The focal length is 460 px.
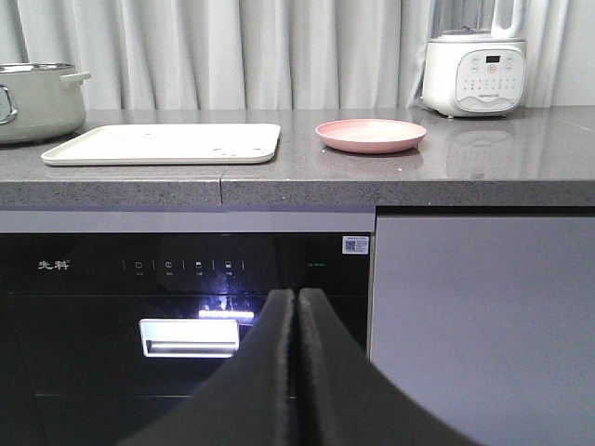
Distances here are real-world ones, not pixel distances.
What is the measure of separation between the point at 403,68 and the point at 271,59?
345mm

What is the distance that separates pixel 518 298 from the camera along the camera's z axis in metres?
0.715

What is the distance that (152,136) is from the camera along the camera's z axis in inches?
36.05

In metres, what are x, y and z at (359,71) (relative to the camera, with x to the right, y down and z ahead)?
(0.162, -0.363, 1.224)

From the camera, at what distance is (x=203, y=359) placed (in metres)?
0.790

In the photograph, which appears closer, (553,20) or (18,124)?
(18,124)

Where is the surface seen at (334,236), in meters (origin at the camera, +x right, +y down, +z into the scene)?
(0.055, 0.043, 0.698)

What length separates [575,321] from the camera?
76.9 centimetres

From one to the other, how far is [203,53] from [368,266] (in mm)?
798

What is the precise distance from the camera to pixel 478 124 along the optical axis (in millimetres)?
1010

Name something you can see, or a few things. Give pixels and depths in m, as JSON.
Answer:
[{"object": "white appliance", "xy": [474, 64], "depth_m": 0.990}]

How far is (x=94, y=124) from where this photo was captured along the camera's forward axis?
3.534 feet

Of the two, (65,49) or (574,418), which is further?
(65,49)

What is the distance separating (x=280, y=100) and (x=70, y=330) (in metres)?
0.758

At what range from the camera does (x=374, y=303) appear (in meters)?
0.732

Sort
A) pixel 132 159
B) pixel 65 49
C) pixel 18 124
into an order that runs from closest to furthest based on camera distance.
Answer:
pixel 132 159 < pixel 18 124 < pixel 65 49

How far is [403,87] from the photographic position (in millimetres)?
1231

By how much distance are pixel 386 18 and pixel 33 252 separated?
93.5cm
